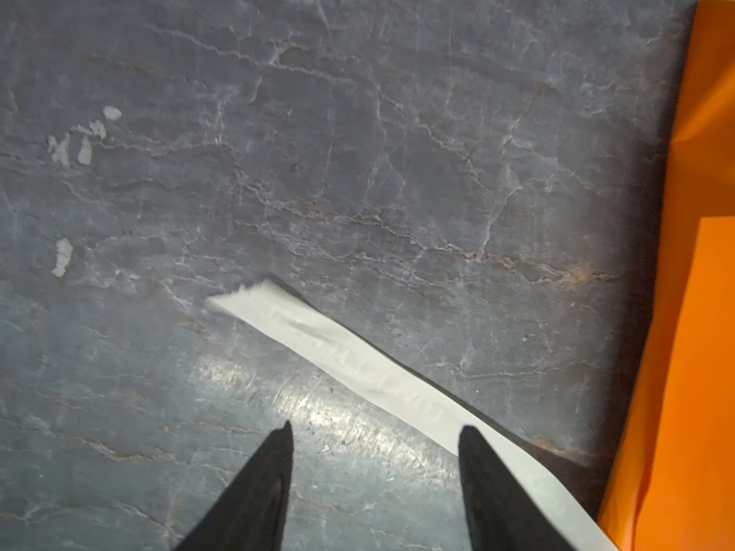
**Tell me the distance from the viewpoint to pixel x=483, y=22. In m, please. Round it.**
approximately 0.16 m

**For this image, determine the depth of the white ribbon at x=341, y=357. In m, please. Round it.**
approximately 0.17 m

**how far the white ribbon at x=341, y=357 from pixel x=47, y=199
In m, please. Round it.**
approximately 0.16 m

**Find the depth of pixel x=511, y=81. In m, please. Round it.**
approximately 0.16 m

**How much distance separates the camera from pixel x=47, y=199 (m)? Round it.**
approximately 0.15 m

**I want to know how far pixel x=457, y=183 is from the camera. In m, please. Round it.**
approximately 0.17 m

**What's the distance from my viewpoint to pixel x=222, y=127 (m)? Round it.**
approximately 0.15 m

